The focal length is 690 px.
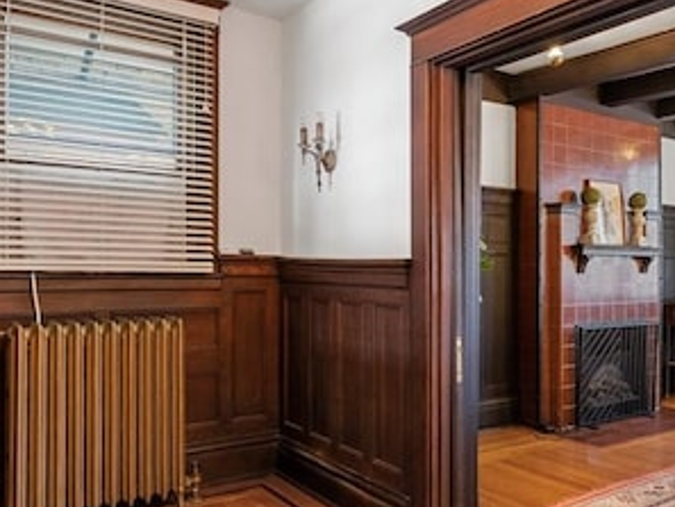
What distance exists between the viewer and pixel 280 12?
13.3ft

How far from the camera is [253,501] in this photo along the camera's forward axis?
3621 mm

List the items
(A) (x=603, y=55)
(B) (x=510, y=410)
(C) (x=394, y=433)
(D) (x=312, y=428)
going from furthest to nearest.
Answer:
(B) (x=510, y=410)
(A) (x=603, y=55)
(D) (x=312, y=428)
(C) (x=394, y=433)

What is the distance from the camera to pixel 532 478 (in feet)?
12.8

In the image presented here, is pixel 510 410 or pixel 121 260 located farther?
pixel 510 410

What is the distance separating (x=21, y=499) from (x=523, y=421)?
3462mm

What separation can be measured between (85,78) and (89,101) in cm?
11

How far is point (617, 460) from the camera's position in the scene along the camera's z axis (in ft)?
13.8

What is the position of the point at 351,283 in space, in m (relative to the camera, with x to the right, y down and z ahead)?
(0.08, 0.14, 3.41)

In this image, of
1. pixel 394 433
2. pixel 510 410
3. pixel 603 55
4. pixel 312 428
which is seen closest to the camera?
pixel 394 433

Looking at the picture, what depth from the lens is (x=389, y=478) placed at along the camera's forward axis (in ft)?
10.3

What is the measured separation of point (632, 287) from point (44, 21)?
4.60 metres

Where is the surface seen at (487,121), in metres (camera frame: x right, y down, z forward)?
(1.16, -1.00, 5.16)

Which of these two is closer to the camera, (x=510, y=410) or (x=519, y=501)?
(x=519, y=501)

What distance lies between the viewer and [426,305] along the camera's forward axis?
9.57ft

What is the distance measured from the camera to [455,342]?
9.63 ft

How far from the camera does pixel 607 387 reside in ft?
17.3

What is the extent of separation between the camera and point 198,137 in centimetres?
388

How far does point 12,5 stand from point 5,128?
57 centimetres

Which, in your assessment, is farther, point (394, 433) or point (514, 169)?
point (514, 169)

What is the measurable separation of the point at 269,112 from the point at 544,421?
298 centimetres

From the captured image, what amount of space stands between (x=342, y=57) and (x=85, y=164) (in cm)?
138

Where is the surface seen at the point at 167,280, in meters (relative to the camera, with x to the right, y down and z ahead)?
(-0.88, 0.14, 3.78)
